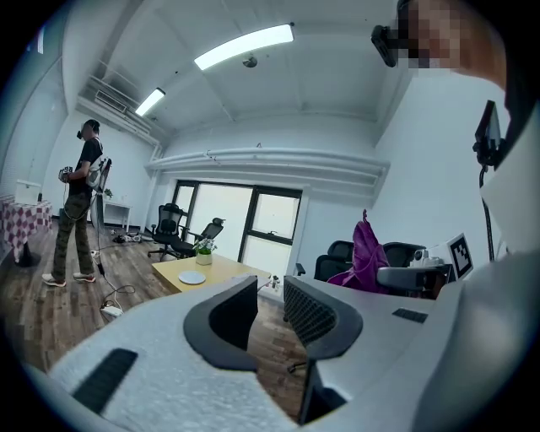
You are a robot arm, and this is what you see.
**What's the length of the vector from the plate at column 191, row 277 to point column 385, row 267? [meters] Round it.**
0.8

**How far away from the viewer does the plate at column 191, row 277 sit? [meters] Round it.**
0.6

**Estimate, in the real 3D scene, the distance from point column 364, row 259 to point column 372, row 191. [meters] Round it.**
2.0

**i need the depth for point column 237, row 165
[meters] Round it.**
2.3

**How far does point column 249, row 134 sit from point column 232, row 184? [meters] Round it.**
1.1

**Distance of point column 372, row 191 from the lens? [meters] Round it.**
1.6

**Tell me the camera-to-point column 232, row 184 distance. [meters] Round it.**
2.6

